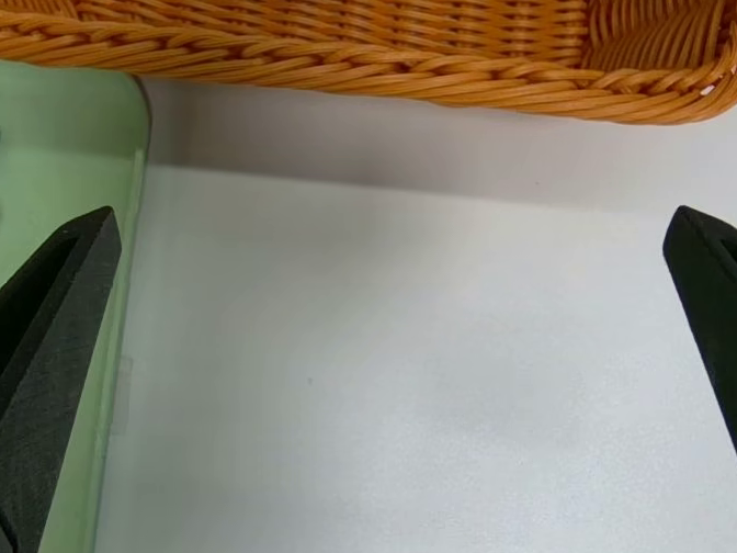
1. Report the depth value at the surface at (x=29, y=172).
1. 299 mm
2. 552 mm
1
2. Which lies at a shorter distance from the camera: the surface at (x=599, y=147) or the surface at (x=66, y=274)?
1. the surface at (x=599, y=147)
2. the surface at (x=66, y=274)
2
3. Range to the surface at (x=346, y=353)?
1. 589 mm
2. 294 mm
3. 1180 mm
2
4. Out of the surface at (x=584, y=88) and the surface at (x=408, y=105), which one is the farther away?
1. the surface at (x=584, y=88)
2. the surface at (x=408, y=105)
2
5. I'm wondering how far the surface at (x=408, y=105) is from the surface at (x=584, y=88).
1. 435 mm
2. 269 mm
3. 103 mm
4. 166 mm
3
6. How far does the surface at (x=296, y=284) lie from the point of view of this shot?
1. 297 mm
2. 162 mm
1
